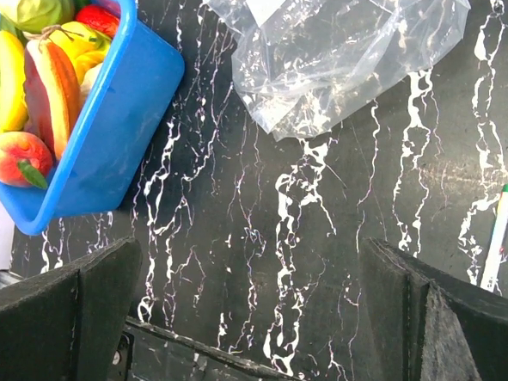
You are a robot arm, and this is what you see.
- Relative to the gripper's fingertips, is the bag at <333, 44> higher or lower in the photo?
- higher
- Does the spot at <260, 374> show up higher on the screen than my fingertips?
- no
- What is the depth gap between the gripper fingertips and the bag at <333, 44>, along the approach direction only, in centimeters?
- 30.1 centimeters
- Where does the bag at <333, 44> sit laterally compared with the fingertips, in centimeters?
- 8.3 centimeters right
